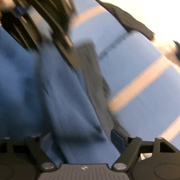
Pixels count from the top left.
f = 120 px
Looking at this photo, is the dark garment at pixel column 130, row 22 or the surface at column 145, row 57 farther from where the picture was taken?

dark garment at pixel column 130, row 22

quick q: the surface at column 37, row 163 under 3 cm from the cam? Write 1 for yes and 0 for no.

0

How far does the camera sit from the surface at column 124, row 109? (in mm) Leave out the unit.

430

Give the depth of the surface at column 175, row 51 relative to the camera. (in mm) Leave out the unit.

479

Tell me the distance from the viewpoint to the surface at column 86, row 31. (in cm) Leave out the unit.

50.5

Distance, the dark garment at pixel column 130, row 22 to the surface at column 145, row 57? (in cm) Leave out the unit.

22.6

